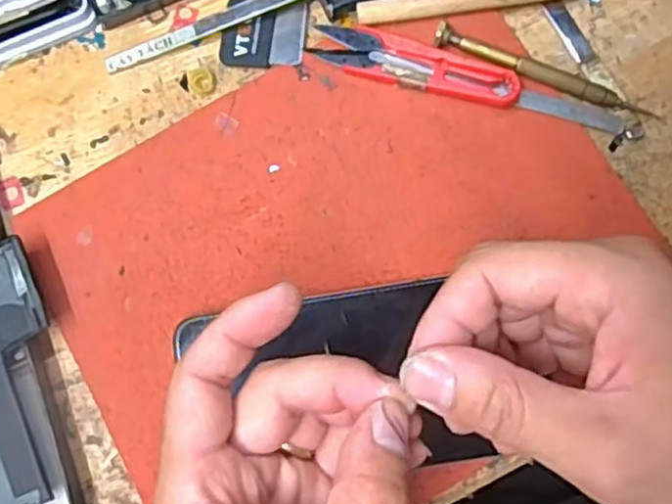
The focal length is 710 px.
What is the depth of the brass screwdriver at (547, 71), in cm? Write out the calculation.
Edges: (436, 32), (659, 120)
Physical span across the line of sight ~ 11.4 cm
Span in the image = sqrt((659 - 436)**2 + (120 - 32)**2) = 240 px
Distance from the camera = focal length * physical span / span in the image = 710 * 11.4 / 240 = 33.7 cm
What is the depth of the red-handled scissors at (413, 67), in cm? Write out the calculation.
Edges: (309, 45), (521, 93)
Physical span across the line of sight ~ 10.4 cm
Span in the image = sqrt((521 - 309)**2 + (93 - 45)**2) = 217 px
Distance from the camera = focal length * physical span / span in the image = 710 * 10.4 / 217 = 34.0 cm
